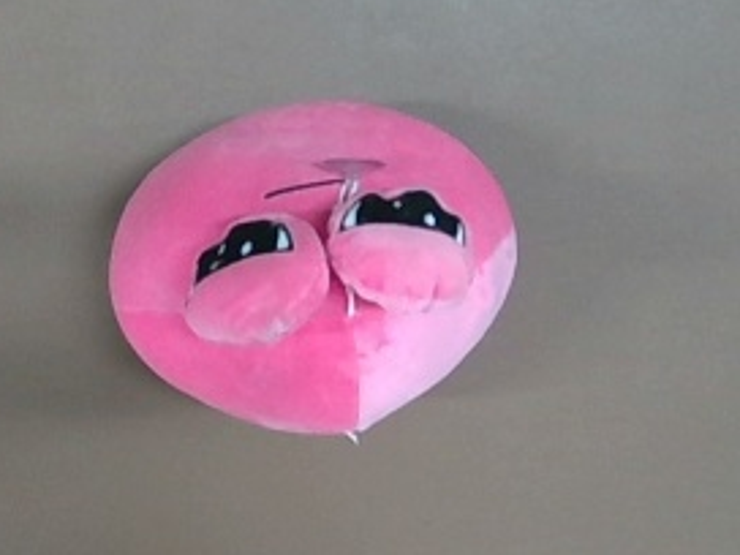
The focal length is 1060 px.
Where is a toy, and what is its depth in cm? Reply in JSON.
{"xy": [311, 259], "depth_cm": 39.0}
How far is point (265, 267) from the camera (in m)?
0.387
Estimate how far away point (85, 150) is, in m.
0.566
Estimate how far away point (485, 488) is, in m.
0.591
